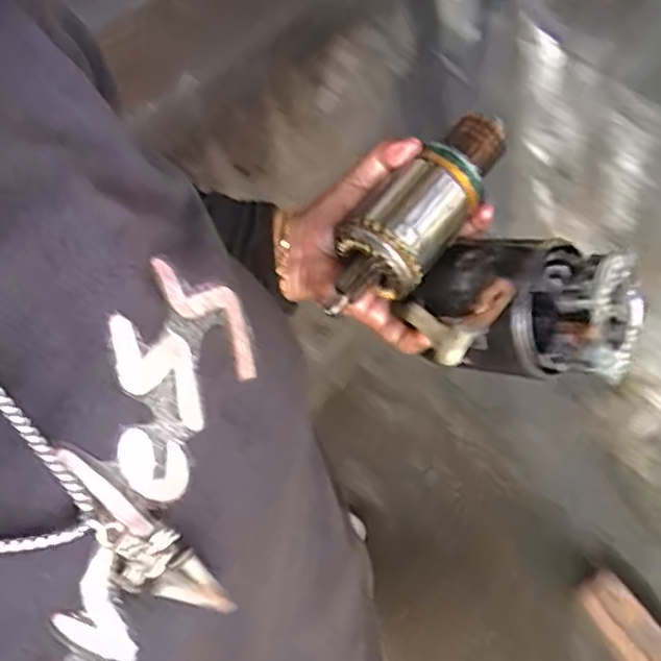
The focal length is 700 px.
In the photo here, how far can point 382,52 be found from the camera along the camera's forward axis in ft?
3.482

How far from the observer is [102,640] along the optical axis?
0.168 m

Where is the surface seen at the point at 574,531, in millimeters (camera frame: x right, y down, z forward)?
(436, 358, 1241)

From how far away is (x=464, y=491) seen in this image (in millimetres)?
1324

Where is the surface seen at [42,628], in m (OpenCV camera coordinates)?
(-0.067, 0.069, 0.162)

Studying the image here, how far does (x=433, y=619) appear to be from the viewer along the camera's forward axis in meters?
1.233

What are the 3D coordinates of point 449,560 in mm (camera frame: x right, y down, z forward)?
(220, 423, 1281)

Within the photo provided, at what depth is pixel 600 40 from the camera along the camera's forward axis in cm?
75.7

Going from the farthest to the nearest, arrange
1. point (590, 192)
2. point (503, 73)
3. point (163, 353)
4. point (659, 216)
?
point (503, 73), point (590, 192), point (659, 216), point (163, 353)

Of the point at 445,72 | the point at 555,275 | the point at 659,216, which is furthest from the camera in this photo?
the point at 445,72

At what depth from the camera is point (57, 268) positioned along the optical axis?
189mm

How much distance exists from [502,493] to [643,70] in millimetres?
799

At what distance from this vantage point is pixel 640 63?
74.0cm

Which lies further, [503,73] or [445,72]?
[445,72]

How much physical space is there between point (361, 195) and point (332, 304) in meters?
0.084

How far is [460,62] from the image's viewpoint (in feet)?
3.621

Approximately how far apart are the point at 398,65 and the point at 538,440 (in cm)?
70.6

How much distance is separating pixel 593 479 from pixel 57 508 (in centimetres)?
118.6

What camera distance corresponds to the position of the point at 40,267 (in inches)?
7.25

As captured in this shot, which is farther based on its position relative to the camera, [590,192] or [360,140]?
[360,140]

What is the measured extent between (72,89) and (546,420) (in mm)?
1185

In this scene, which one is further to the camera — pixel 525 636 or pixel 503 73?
pixel 525 636

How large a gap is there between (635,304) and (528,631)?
92.5cm
